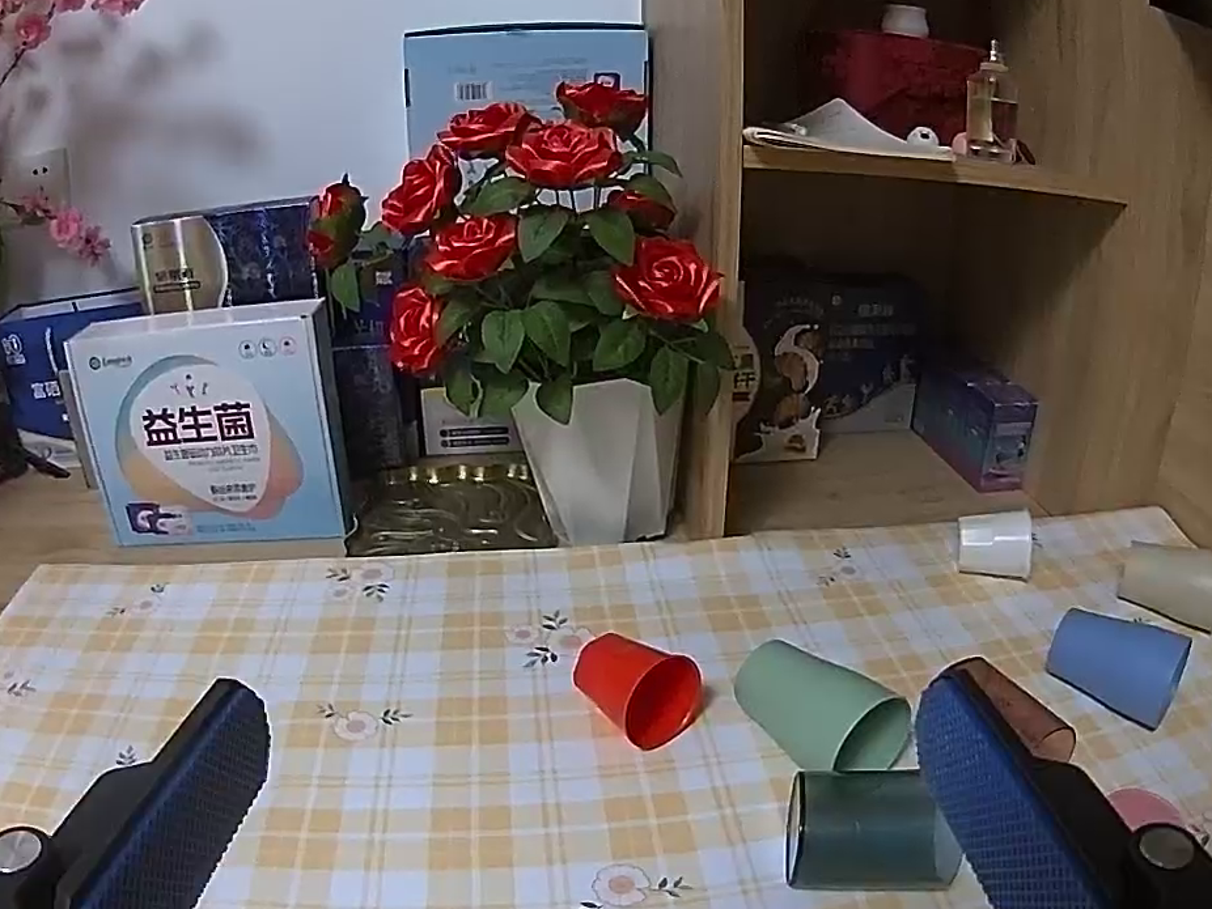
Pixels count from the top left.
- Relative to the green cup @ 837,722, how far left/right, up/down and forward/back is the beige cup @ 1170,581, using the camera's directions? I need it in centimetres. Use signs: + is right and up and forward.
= [+37.3, +4.3, +13.7]
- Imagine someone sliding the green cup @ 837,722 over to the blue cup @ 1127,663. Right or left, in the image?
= right
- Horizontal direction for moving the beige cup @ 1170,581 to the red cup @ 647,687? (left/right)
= left
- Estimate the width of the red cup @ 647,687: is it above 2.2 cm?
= yes
